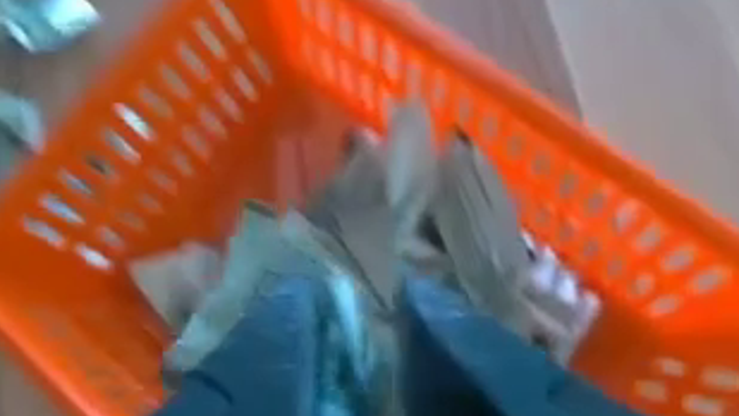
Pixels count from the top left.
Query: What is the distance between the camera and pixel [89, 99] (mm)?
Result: Roughly 176 millimeters
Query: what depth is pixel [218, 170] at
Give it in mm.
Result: Roughly 225 millimeters
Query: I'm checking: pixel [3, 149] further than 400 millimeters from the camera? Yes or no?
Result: No
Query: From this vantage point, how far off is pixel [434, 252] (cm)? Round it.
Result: Roughly 18 centimeters
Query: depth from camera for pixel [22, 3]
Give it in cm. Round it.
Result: Roughly 25 centimeters
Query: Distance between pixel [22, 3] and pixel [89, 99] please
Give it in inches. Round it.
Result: Roughly 4 inches
